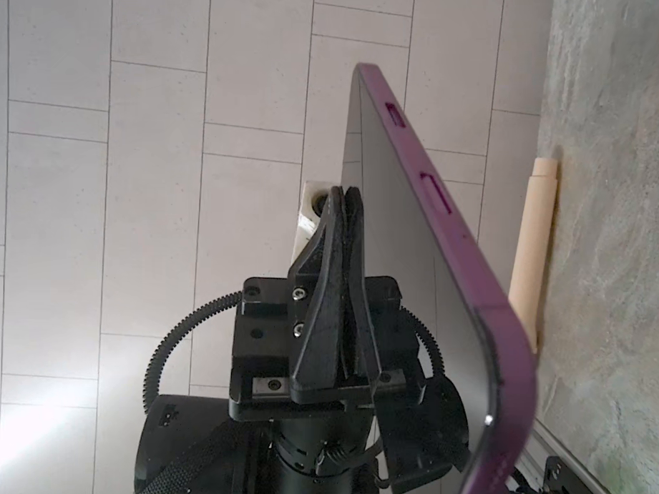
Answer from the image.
<question>So is the spot at pixel <325, 160> further from the camera than 0.9 m, would you say? (Y/N)</question>
<answer>N</answer>
<question>What's the 3D distance the spot at pixel <277, 364> to the spot at pixel <625, 224>?</question>
<answer>0.326 m</answer>
<question>Tell me the distance from the viewpoint to the spot at pixel <277, 364>.</question>
<answer>0.242 m</answer>
<question>i need the depth for the spot at pixel <456, 254></question>
<answer>0.086 m</answer>
<question>Could you work out the distance between the spot at pixel <542, 197> and the spot at pixel <325, 160>?</question>
<answer>0.289 m</answer>
